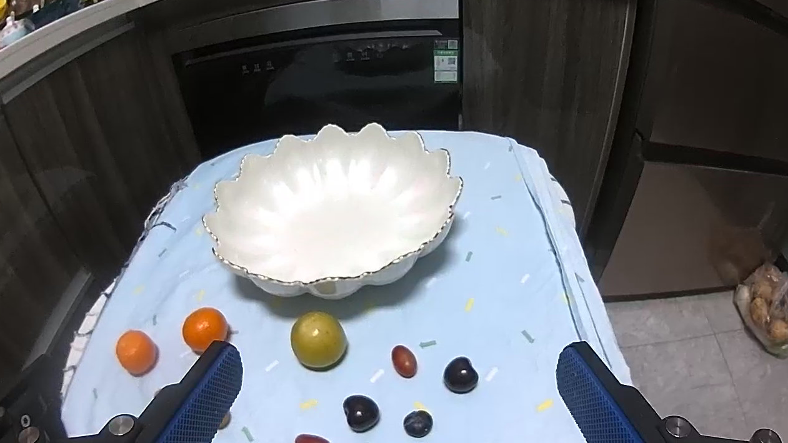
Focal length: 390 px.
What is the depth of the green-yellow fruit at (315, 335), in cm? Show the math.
Real span ~ 4.9 cm
Edges: (305, 314), (331, 366)
Span in pixels = sqrt((331 - 305)**2 + (366 - 314)**2) = 58 px
Depth = focal length * real span / span in pixels = 390 * 4.9 / 58 = 32.9 cm
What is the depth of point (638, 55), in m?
0.558
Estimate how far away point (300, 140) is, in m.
0.500
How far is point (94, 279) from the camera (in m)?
0.513
